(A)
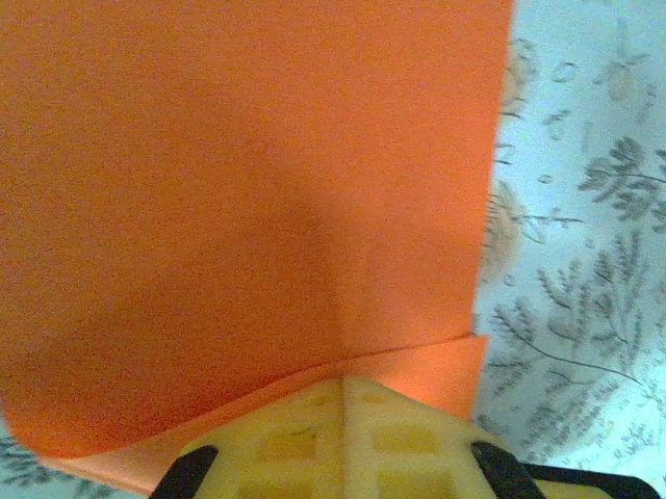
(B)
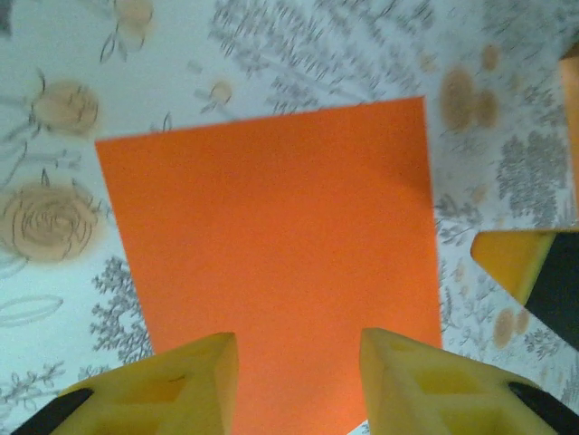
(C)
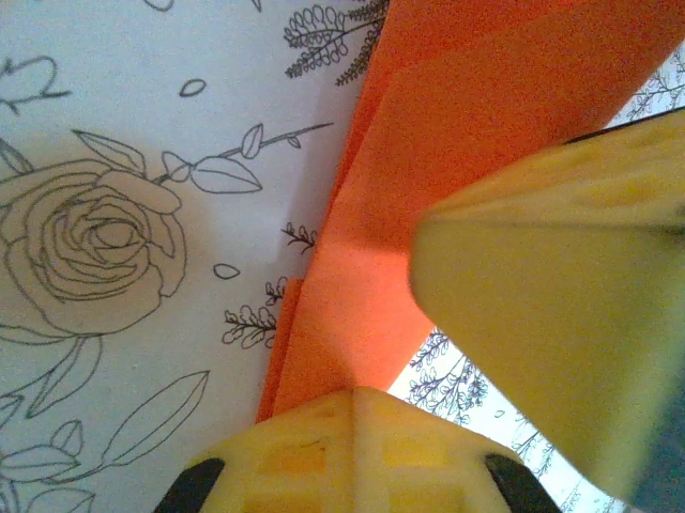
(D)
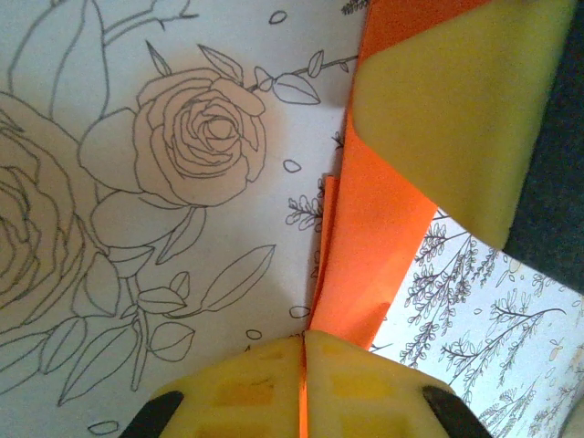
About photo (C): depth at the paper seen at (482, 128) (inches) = 3
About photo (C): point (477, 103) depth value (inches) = 3
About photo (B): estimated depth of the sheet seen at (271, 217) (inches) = 7
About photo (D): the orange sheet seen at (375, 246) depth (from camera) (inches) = 4
